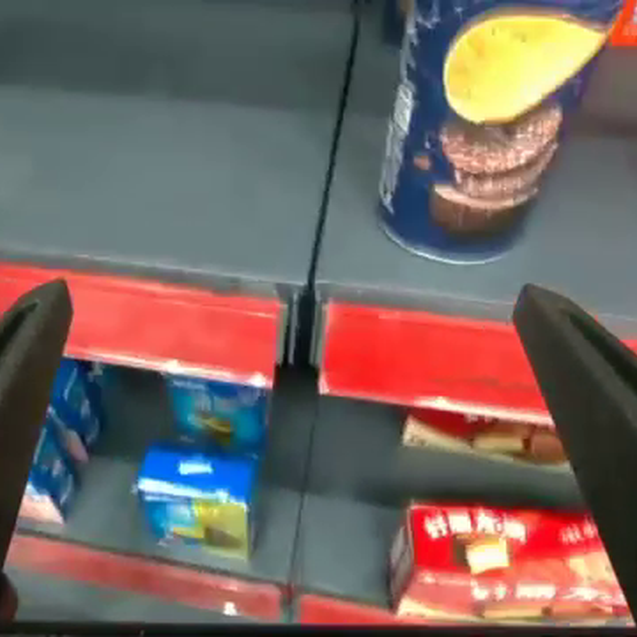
**Question:** The waffle box at 193,483 and the cookie box at 220,407: which one is nearer to the camera? Tell me briefly.
**Answer:** The waffle box is in front.

**Question:** Could a parallel gripper set to 20 centimeters close around the waffle box at 193,483? Write 1 for yes and 0 for no.
**Answer:** 1

